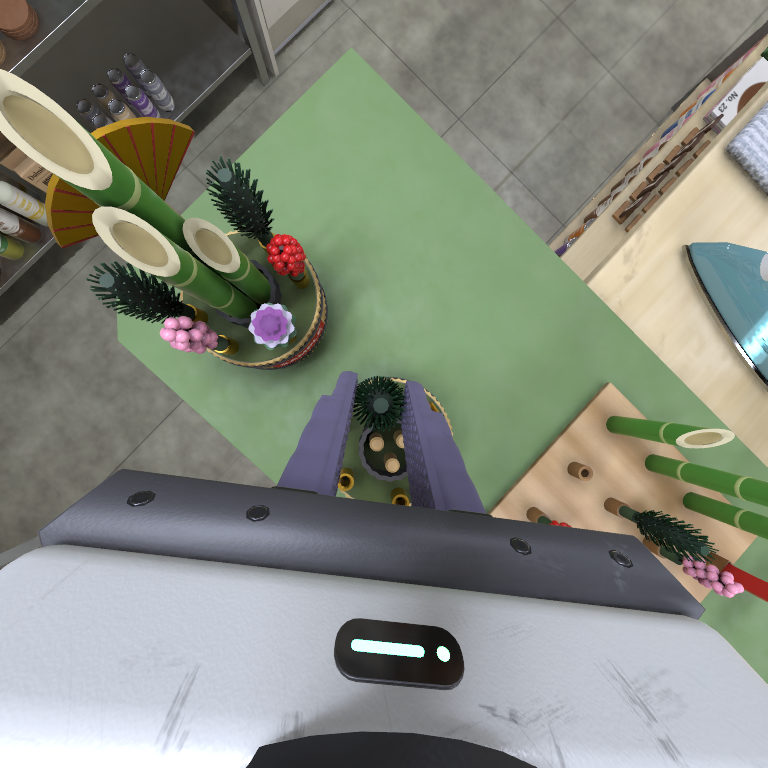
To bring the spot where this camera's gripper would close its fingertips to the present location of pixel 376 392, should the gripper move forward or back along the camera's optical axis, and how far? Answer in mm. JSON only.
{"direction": "back", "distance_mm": 22}

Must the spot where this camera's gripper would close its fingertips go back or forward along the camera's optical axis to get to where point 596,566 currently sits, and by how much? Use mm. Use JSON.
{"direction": "back", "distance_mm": 139}

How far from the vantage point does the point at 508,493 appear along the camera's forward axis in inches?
15.07

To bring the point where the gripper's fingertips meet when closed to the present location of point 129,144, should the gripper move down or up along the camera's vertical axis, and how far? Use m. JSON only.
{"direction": "up", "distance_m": 0.138}

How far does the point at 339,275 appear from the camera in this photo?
0.376 m

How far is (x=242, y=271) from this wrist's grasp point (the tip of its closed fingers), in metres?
0.131

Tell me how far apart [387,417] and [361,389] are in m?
0.023

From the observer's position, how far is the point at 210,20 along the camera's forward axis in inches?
42.63

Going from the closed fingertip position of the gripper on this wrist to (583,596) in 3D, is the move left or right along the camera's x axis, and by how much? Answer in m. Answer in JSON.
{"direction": "right", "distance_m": 0.042}

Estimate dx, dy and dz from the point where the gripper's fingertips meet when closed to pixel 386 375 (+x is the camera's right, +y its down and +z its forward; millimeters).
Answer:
(6, -16, 172)

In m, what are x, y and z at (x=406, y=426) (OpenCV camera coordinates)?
(0.012, 0.023, 0.170)

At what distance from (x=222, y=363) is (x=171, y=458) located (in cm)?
109.3

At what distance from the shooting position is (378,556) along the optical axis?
0.062 metres

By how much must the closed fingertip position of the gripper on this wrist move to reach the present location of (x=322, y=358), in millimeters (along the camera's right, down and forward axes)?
(-70, -36, 167)

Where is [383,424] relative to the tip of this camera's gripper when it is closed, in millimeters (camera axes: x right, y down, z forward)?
(3, 20, -6)

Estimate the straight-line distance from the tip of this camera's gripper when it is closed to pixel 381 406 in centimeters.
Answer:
3.4

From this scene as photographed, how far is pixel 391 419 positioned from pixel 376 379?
38 millimetres

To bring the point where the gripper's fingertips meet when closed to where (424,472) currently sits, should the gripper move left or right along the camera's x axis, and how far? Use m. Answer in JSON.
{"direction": "right", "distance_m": 0.018}

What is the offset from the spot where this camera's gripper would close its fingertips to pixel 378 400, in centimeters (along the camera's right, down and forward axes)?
(0.0, 0.3, -3.3)

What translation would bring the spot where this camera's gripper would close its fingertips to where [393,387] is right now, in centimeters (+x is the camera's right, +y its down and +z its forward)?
(0.9, -0.4, -0.9)
